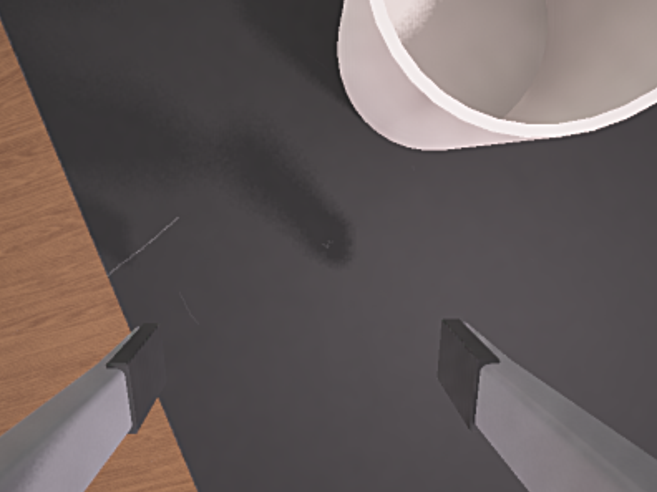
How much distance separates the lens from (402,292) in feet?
0.70

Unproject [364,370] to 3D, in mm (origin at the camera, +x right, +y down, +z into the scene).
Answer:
(17, 67, 220)

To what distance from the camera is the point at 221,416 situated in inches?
8.75

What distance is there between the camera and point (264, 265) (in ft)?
0.68

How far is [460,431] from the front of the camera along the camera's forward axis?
229 mm

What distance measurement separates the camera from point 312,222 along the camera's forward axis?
204mm

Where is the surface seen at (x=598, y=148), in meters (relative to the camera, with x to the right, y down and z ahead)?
(0.119, -0.043, 0.204)

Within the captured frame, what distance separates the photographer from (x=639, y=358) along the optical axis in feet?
0.74

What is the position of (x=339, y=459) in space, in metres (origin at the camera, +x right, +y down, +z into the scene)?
(0.005, 0.122, 0.230)

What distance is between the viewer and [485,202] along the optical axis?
20.6 cm

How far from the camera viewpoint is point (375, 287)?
21.2 cm

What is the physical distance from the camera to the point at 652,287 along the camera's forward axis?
21.7 centimetres
